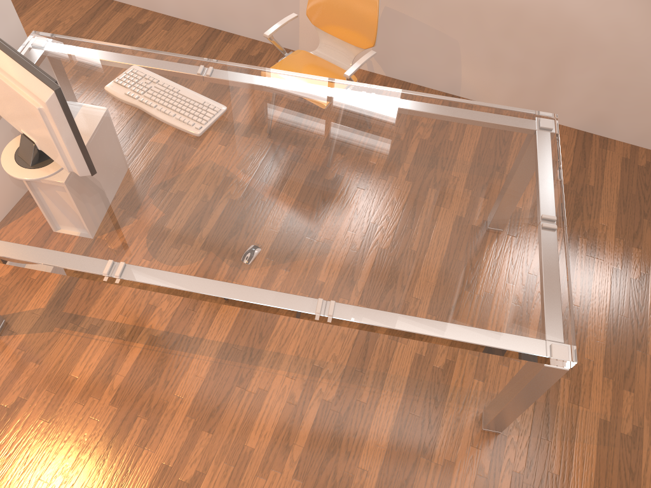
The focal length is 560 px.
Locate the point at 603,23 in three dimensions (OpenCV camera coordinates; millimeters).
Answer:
(1381, -1099, 2805)

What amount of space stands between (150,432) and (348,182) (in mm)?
1257

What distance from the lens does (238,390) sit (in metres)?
2.34

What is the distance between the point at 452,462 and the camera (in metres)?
2.23

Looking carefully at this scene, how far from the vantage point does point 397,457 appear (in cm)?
223

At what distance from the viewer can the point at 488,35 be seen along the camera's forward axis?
3067mm

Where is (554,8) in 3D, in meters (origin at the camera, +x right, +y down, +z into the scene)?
(1.15, -1.18, 2.83)

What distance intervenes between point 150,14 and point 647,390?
359 cm

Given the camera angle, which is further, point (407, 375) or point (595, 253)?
point (595, 253)

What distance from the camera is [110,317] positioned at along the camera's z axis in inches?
98.4

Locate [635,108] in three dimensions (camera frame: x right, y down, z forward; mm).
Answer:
(1704, -746, 3100)

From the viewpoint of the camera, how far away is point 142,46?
3557 millimetres

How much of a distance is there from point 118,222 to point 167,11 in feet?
7.81

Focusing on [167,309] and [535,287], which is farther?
[167,309]

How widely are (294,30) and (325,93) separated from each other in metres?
1.41

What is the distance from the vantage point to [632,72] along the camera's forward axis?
9.66ft

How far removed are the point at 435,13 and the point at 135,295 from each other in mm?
2156

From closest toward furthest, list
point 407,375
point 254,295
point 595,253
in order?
point 254,295
point 407,375
point 595,253

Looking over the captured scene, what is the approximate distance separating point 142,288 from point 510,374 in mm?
1590

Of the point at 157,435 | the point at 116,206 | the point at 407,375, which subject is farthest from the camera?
the point at 407,375

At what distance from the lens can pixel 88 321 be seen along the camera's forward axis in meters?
2.49

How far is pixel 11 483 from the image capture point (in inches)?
82.7

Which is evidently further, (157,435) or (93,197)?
(157,435)
